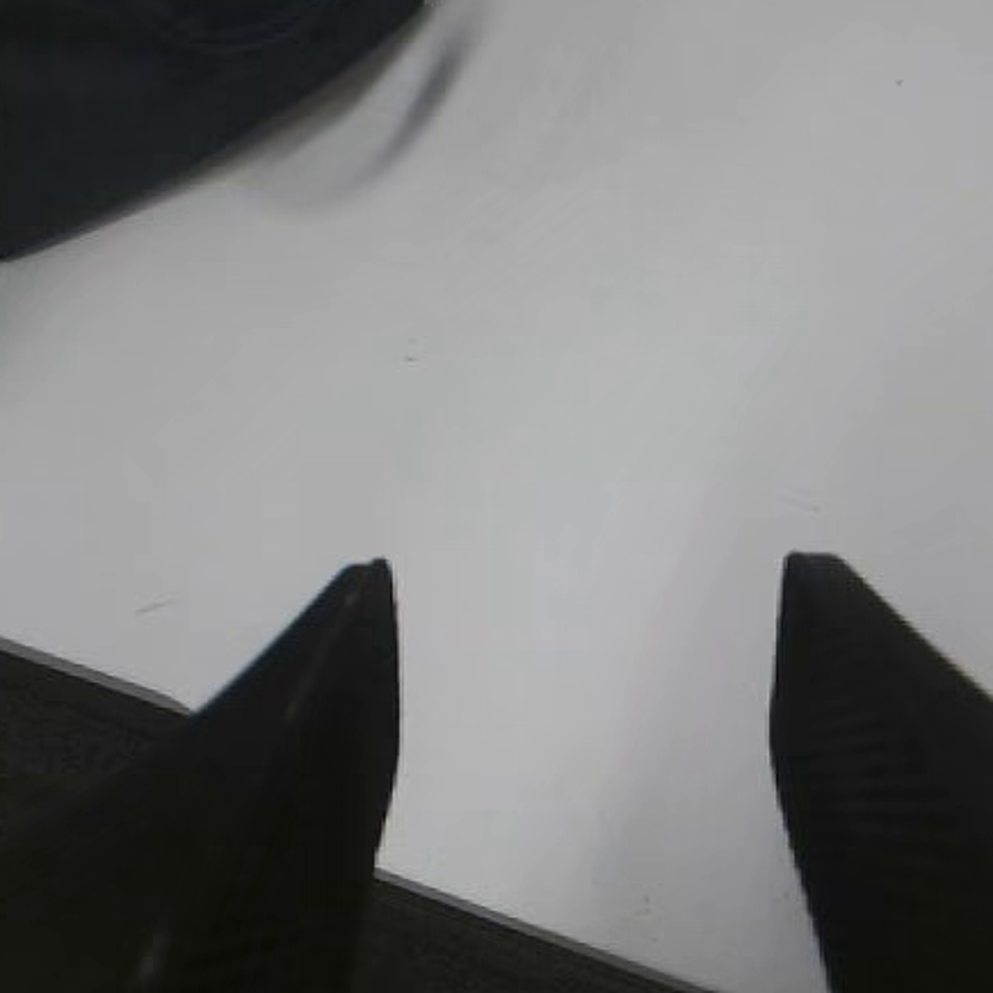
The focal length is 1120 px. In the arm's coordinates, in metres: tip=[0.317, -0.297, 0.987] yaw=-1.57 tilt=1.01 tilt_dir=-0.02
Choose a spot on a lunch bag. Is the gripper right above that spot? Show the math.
Lunch bag: at (92, 35)
Where the gripper would land: (551, 943)
Offset right in the picture ~ -0.158 m
Offset up in the picture ~ 0.276 m
Picture right, in the arm's axes = (cos(yaw), sin(yaw)) = (cos(-1.57), sin(-1.57)) = (0.001, -1.000)
Picture up, in the arm's axes = (-sin(yaw), cos(yaw)) = (1.000, 0.001)
Move = offset right * picture right + offset up * picture up = -0.158 * (0.001, -1.000) + 0.276 * (1.000, 0.001) = (0.276, 0.158) m
Goal = tip + move = (0.317, -0.297) + (0.276, 0.158) = (0.593, -0.139) m
Distance to move = sqrt(0.276**2 + 0.158**2) = 0.318 m
Lined up (within 0.02 m)? 0.318 >= 0.02, so no
